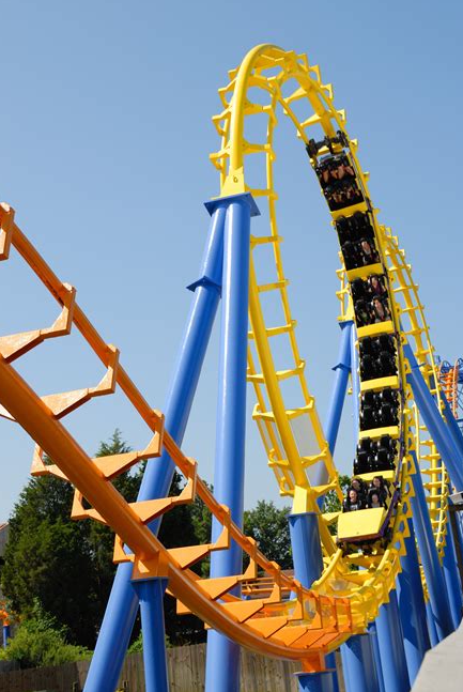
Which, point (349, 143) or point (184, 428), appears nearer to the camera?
point (184, 428)

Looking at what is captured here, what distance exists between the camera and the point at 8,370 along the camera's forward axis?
3.75m

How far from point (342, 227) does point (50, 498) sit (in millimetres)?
20912

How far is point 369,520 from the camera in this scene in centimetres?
868

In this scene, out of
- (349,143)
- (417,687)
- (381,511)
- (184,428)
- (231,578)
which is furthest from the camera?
(349,143)

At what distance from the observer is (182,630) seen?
24378 mm

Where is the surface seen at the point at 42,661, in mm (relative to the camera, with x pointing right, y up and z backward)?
(-4287, -7145, -19223)

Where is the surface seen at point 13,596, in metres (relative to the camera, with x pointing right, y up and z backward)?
(-6.70, -7.69, -26.07)

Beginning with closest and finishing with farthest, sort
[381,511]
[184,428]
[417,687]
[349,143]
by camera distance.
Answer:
[417,687] → [184,428] → [381,511] → [349,143]

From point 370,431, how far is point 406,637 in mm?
2435

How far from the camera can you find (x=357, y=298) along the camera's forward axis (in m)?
10.9

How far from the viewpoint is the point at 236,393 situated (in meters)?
6.56

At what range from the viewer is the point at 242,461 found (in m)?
6.32

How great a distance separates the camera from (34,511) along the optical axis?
2866 cm

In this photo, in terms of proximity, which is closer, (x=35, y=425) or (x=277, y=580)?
(x=35, y=425)

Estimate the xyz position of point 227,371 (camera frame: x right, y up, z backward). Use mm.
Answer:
(-34, -203, -6705)

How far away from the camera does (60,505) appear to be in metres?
29.4

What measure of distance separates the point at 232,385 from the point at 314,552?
199 centimetres

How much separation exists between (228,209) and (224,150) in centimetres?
109

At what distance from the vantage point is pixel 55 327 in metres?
3.71

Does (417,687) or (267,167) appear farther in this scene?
(267,167)

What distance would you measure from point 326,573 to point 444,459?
5.69 m

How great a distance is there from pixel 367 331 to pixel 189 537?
16597 mm
